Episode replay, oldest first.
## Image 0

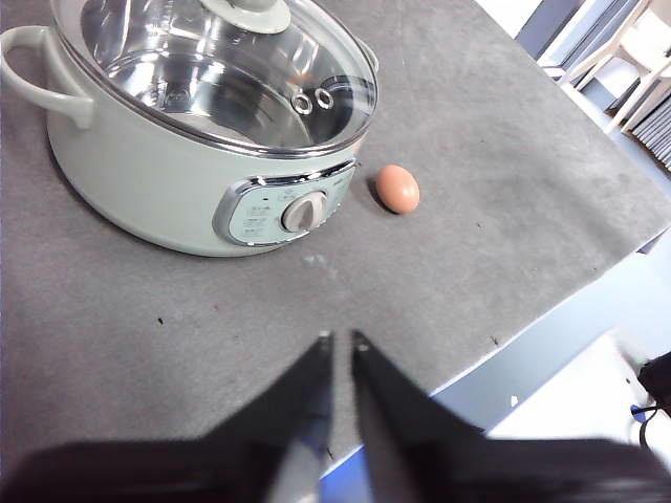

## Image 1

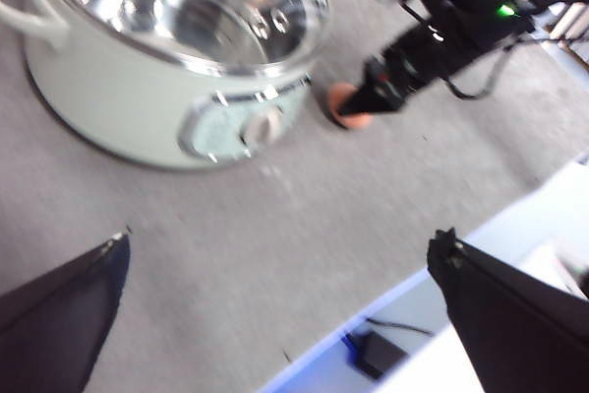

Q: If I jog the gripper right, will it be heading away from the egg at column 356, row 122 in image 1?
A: nope
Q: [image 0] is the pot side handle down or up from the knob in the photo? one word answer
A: up
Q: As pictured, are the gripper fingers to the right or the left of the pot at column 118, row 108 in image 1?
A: right
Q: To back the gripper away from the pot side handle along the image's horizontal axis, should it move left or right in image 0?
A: right
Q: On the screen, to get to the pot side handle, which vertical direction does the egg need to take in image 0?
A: up
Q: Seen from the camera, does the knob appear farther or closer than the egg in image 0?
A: closer
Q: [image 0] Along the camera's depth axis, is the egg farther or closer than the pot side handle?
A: farther
